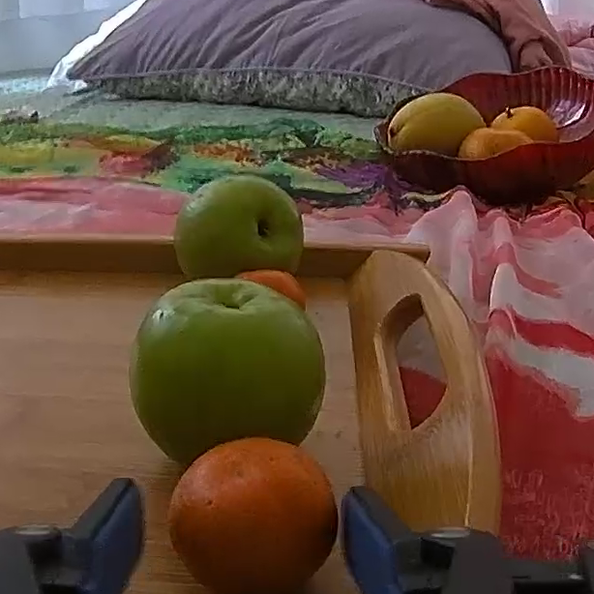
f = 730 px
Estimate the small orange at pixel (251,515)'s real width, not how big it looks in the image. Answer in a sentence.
The small orange at pixel (251,515) is approximately 3.3 cm in width.
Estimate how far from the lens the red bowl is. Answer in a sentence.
The red bowl appears at a camera distance of 48.8 cm.
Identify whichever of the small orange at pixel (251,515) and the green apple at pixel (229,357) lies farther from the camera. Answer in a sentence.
Of the small orange at pixel (251,515) and the green apple at pixel (229,357), the one sitting further away is the green apple.
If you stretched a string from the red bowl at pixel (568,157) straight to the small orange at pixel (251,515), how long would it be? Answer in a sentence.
The real-world distance between the red bowl at pixel (568,157) and the small orange at pixel (251,515) is approximately 45.4 cm.
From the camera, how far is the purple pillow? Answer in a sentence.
Along the camera's viewing axis, the purple pillow is 97.4 cm out.
